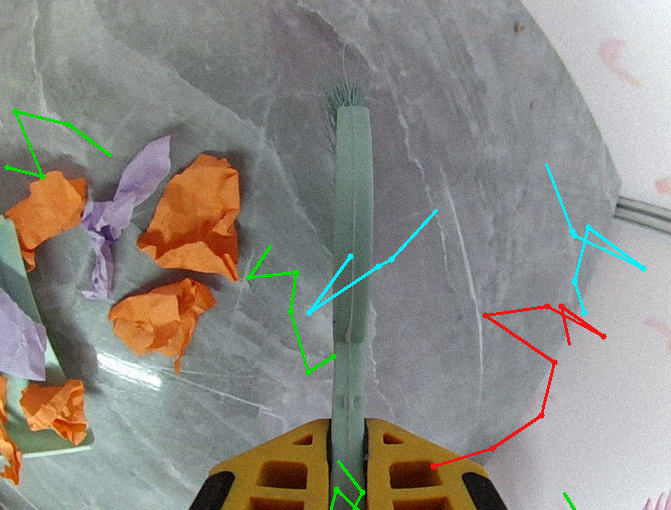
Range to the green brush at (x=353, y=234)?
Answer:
0.085 m
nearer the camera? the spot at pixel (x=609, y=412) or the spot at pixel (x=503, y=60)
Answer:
The spot at pixel (x=503, y=60)
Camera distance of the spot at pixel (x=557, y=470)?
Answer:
0.383 m
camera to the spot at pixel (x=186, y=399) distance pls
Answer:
0.200 m
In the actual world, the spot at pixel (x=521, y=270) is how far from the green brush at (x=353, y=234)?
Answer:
0.289 m
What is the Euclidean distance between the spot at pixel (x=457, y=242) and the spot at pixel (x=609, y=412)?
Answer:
0.400 m
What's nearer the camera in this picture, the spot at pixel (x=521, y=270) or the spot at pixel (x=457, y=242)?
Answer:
The spot at pixel (x=457, y=242)
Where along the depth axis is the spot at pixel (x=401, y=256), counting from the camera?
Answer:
0.244 m
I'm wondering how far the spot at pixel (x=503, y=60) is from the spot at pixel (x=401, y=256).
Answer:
0.190 m
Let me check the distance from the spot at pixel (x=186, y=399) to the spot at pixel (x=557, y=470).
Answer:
0.525 m
